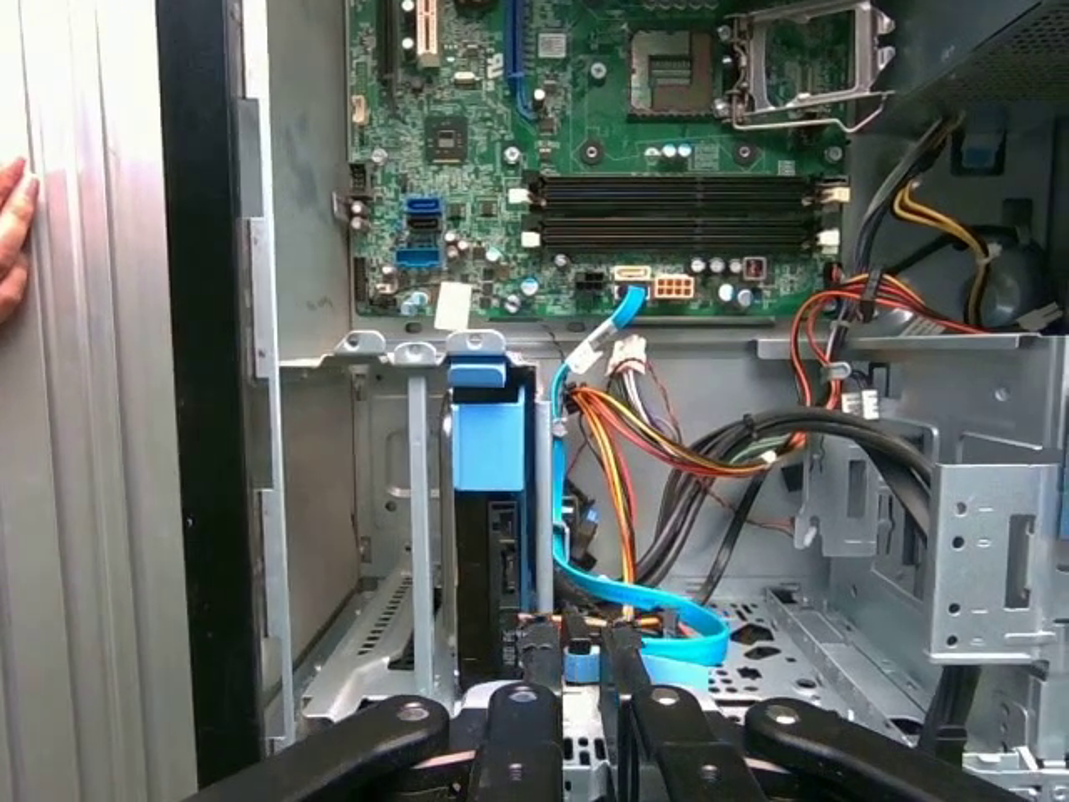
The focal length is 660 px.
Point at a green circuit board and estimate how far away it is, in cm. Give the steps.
Position in the image: (443, 132)
Edge pixels: (351, 159), (842, 159)
Apparent span = 842 − 351 = 491 px
Real span ≈ 24.4 cm
Distance from the camera = focal length × real span ÷ apparent span = 660 × 24.4 ÷ 491 = 32.8 cm
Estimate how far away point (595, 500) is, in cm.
35.9
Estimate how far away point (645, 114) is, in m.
0.325
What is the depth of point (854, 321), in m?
0.322
